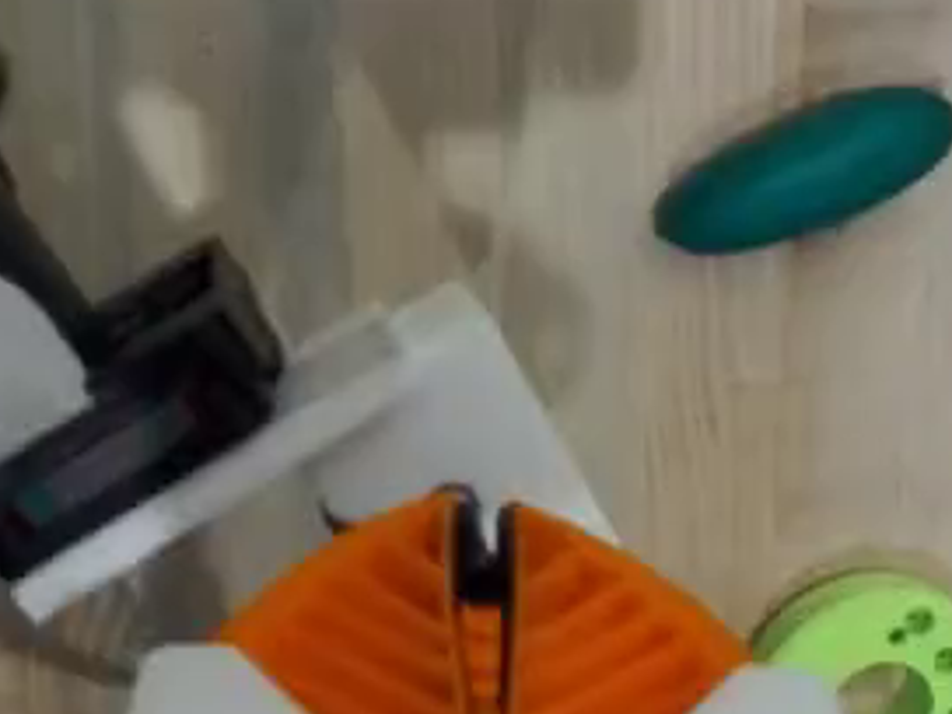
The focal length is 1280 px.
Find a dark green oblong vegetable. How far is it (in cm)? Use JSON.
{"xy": [831, 159], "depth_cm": 36.2}
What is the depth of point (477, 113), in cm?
37.4
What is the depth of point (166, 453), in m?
0.191
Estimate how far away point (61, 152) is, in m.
0.363
